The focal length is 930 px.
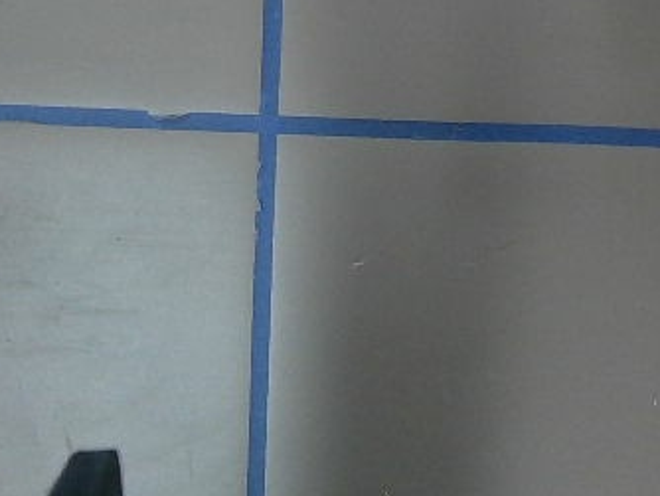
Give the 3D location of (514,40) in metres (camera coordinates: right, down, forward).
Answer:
(0.096, -0.108, 0.479)

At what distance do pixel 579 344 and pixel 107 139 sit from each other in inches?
10.85

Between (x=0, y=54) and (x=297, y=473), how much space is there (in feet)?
0.897

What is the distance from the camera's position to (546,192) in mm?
491

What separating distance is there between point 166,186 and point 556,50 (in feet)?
0.708

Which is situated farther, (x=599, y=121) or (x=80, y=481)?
(x=599, y=121)

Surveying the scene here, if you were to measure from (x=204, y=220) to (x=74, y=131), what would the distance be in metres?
0.082

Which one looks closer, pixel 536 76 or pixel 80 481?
pixel 80 481

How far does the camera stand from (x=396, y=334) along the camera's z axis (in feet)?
1.645

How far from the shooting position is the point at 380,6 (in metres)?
0.476

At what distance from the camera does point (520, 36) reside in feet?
1.571

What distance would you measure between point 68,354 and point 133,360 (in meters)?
0.035

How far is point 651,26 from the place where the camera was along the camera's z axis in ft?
1.571

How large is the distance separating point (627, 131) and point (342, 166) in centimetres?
15.1

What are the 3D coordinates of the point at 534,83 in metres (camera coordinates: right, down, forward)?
(0.107, -0.086, 0.482)

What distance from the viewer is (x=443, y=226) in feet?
1.617

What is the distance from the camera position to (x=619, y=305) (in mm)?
500

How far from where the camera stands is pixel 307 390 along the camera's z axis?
19.89 inches

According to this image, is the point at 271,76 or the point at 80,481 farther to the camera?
the point at 271,76

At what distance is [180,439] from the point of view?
0.509 metres

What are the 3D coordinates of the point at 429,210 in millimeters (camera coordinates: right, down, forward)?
(53, -20, 491)
